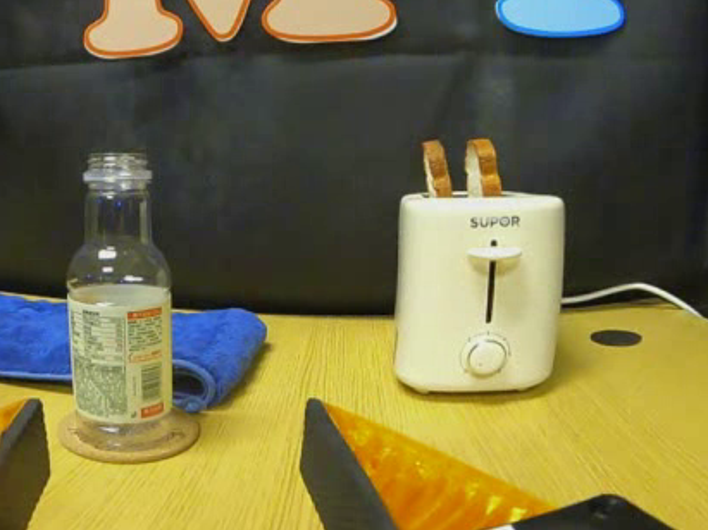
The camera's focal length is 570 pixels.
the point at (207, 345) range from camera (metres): 0.44
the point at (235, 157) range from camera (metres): 0.61
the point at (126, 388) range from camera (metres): 0.30
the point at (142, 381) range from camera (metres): 0.30
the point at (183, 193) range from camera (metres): 0.62
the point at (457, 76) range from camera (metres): 0.58
